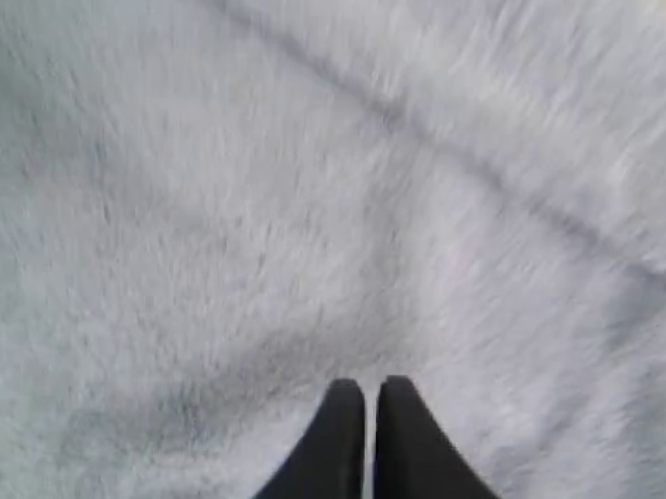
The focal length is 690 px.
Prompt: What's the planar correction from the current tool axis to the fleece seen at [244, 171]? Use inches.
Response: left by 1.3 inches and up by 1.1 inches

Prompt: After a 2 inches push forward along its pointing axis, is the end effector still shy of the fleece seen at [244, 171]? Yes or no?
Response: yes

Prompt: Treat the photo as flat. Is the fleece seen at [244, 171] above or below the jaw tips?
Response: above

